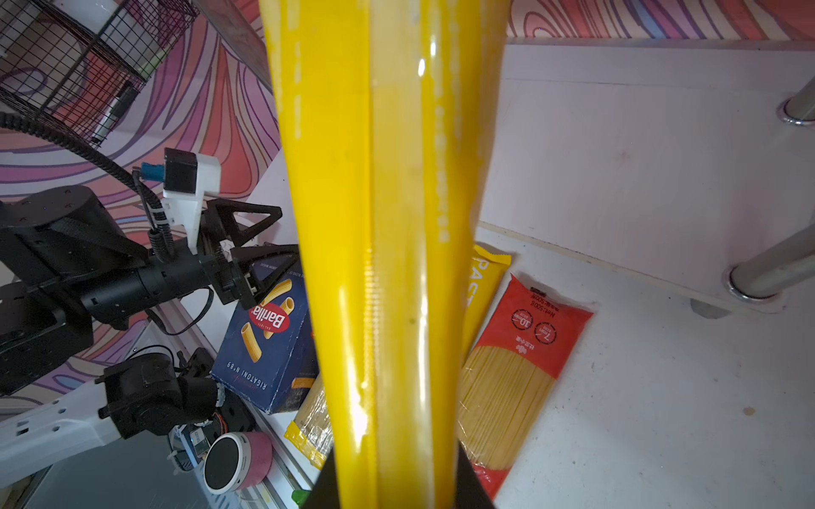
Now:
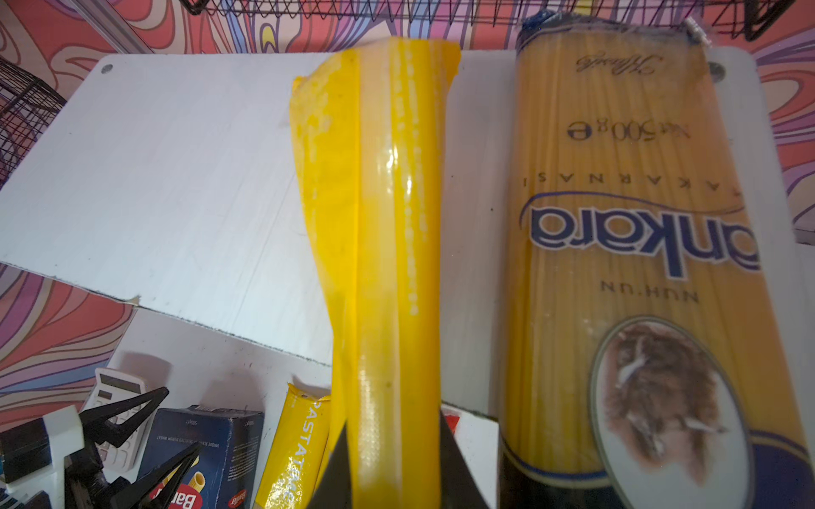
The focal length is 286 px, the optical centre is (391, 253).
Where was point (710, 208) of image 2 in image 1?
out of view
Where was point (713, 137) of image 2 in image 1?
out of view
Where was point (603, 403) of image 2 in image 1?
out of view
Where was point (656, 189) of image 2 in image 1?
out of view
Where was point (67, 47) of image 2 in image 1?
out of view
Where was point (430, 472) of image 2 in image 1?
moved
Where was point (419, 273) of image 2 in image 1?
moved
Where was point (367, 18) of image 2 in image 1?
out of view
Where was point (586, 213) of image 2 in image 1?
out of view
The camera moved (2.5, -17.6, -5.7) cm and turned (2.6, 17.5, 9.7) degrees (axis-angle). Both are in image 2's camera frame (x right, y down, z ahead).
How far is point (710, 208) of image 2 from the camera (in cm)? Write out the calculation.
Same point in image 1: out of view, so can't triangulate
Depth: about 10.3 cm
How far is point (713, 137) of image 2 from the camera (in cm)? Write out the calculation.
Same point in image 1: out of view, so can't triangulate
Depth: about 11.5 cm
